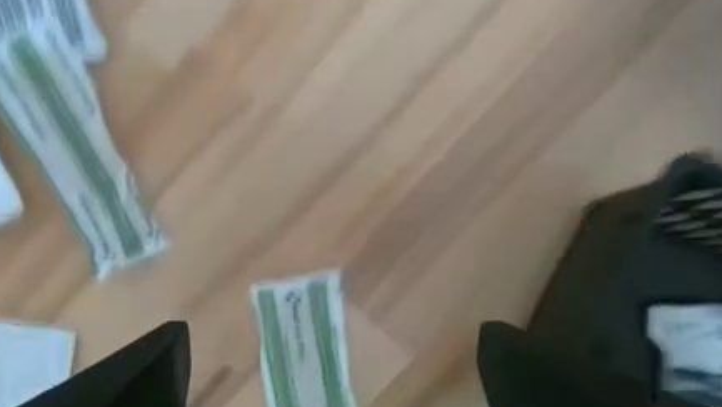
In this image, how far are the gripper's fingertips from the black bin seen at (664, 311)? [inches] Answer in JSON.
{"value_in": 6.4}
